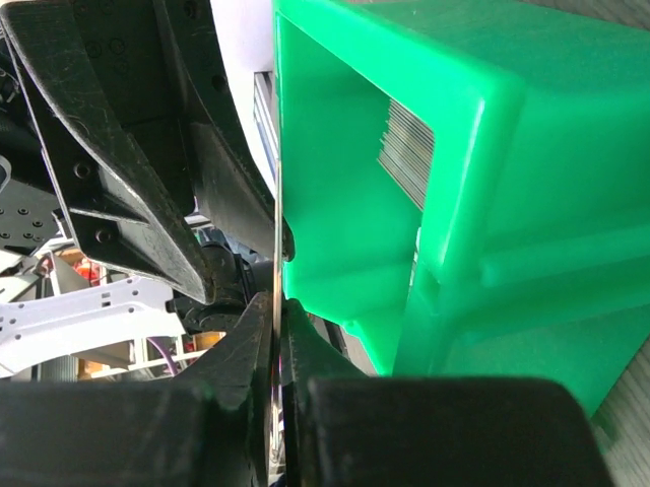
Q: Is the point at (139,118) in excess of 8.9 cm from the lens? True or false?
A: true
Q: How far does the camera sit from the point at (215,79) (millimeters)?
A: 182 mm
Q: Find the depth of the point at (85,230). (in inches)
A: 7.0 in
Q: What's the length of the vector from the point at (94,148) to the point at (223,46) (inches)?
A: 19.1 in
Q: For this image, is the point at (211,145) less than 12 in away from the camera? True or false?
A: true
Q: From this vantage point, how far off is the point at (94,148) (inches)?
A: 5.6 in
